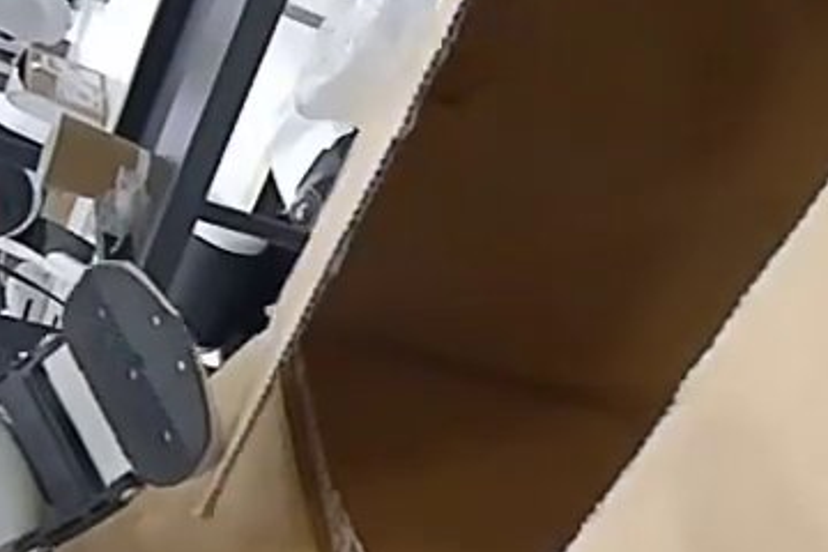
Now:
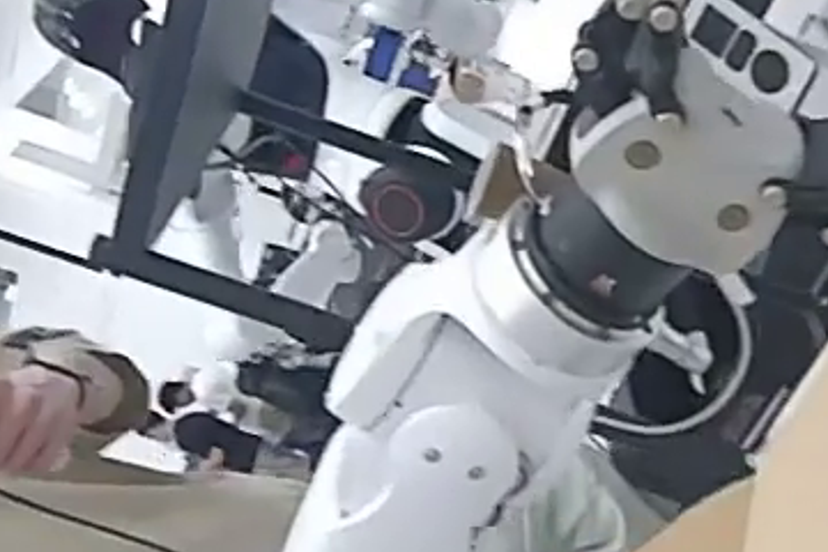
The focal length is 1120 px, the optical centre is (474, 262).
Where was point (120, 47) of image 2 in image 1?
out of view
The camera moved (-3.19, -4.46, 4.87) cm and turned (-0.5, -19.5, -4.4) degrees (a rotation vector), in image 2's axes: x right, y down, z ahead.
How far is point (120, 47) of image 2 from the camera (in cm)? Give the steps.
In image 1: out of view, so can't triangulate
Estimated depth ≈ 173.4 cm
